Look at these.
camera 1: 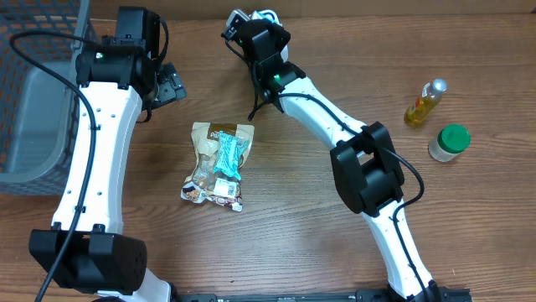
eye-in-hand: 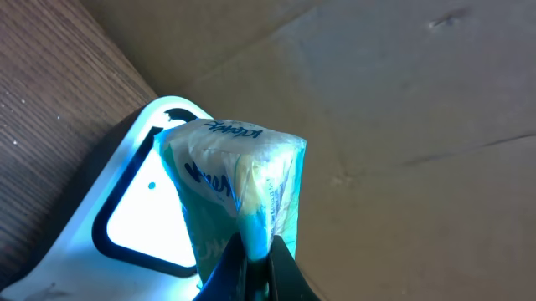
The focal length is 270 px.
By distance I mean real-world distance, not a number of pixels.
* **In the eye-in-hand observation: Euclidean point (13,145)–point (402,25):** 25.4 cm
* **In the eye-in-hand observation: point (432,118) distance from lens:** 19.9 cm
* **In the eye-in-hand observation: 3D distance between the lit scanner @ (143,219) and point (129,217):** 0.8 cm
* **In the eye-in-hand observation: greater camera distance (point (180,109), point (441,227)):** Point (441,227)
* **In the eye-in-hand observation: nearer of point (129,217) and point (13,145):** Point (129,217)
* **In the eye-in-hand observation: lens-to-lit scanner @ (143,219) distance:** 14.3 cm
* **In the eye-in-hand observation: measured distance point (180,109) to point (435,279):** 32.6 cm
